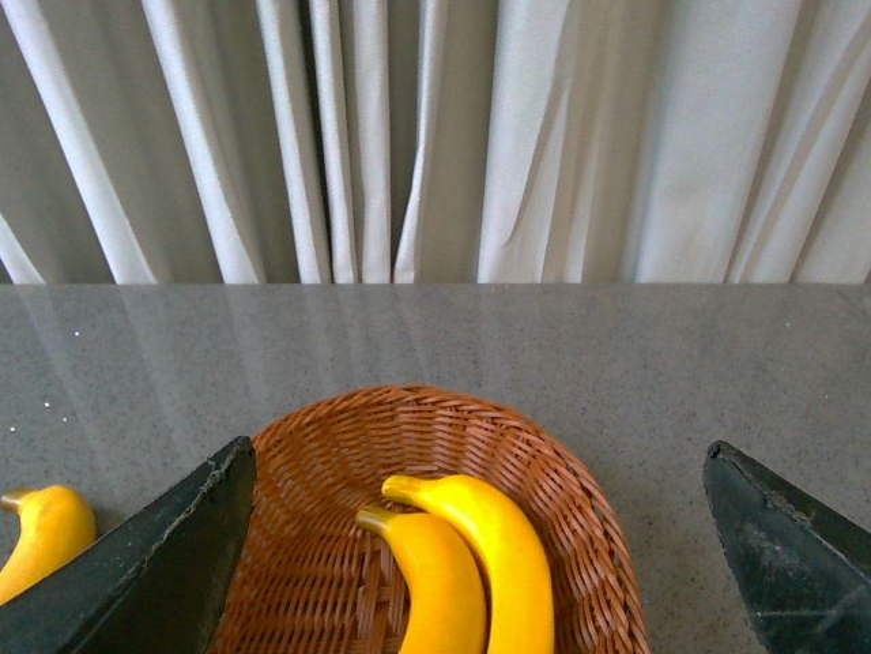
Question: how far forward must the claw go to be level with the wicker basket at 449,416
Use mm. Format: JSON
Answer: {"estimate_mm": 221}

